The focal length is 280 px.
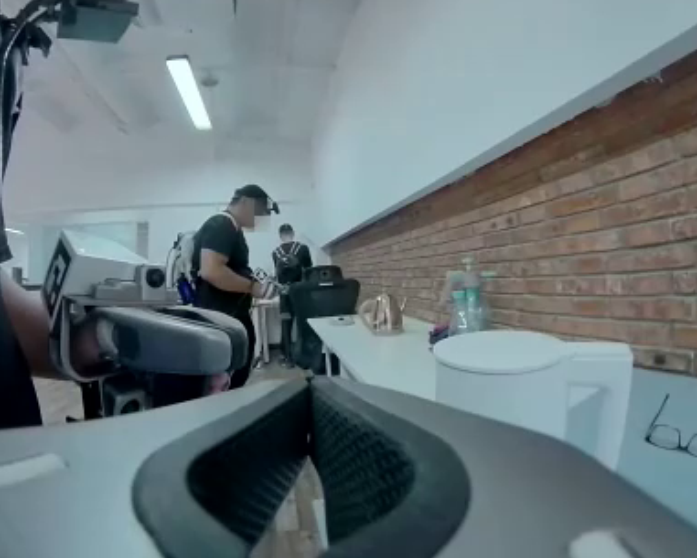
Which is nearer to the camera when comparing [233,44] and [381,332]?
[381,332]

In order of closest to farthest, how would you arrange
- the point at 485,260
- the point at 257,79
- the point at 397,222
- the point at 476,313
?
the point at 476,313 → the point at 485,260 → the point at 397,222 → the point at 257,79

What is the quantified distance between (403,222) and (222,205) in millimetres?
2773

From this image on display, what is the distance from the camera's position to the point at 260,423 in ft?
0.267

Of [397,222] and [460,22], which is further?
[397,222]

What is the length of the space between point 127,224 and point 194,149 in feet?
4.771

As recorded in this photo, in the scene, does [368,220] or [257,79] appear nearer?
[368,220]

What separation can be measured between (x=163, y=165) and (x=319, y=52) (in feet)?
8.772

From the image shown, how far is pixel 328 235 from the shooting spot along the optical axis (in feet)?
10.150

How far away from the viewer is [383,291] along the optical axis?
6.745 ft

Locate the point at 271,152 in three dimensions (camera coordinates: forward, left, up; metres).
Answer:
(3.565, 1.086, 1.810)

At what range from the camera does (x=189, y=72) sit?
1671mm

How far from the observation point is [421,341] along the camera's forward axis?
3.597ft

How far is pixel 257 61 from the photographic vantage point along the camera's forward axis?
6.731 ft

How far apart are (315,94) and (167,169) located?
2.324 m

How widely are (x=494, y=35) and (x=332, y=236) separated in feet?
7.956

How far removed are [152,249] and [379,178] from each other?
3271 mm

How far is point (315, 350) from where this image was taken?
1.902 metres

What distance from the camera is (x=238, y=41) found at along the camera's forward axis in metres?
1.764

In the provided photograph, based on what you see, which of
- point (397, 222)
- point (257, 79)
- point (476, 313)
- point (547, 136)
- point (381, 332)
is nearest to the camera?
point (547, 136)

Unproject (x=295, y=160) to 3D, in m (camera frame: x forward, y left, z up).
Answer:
(3.662, 0.748, 1.714)

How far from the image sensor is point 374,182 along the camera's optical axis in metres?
1.714

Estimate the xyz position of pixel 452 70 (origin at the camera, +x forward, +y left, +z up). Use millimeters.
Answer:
(849, -421, 773)
